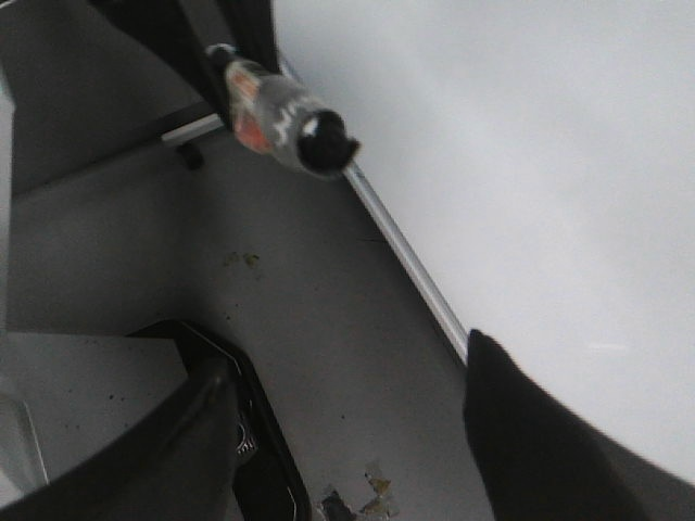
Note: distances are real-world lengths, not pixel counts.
* **point (319, 269) ↔ point (526, 194) distance:** 845 mm
* **distance from camera to point (447, 143):** 400 mm
* **point (599, 237) distance from lens:** 325 mm
* **sensor-to-point (258, 269) distance:** 1182 mm
